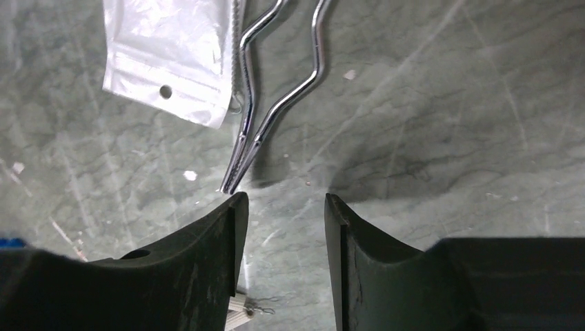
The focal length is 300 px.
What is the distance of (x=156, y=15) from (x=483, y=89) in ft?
0.44

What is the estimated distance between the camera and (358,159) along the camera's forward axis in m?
0.14

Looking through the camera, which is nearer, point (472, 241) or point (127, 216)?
point (472, 241)

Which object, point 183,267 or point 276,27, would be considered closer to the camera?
point 183,267

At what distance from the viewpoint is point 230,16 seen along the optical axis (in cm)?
11.7

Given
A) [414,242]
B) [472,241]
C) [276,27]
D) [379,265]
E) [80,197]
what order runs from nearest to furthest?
[472,241] → [379,265] → [276,27] → [414,242] → [80,197]

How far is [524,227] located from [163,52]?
187 mm

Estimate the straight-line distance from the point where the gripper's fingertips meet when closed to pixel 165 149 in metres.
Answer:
0.07

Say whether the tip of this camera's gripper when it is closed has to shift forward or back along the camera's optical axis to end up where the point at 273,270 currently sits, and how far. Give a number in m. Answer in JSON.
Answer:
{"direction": "forward", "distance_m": 0.037}

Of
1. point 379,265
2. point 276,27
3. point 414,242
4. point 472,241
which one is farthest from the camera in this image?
point 414,242

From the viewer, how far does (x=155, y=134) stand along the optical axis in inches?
5.96

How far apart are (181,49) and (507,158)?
148mm

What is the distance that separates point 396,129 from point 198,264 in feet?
0.31

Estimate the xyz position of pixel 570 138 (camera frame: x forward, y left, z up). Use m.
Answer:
(0.121, -0.111, 0.011)

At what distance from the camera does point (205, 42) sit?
12.4 cm

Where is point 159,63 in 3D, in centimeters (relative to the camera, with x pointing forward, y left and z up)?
(13.2, 6.1, 4.4)

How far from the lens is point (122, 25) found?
0.13 meters

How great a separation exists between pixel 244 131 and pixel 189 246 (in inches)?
2.80

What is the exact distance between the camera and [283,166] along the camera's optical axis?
149mm

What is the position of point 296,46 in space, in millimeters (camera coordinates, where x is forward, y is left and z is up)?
(120, 0, 47)

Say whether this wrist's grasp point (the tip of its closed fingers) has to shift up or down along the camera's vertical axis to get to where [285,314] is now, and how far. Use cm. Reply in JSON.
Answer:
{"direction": "down", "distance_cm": 8.6}

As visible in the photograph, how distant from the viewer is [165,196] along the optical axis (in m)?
0.17

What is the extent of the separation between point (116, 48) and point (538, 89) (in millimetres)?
176

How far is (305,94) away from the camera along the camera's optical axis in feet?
0.42

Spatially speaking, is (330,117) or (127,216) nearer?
(330,117)

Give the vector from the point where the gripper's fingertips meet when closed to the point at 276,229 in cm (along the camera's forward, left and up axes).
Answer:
(2.1, 0.7, -1.9)

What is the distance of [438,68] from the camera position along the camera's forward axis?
0.381ft
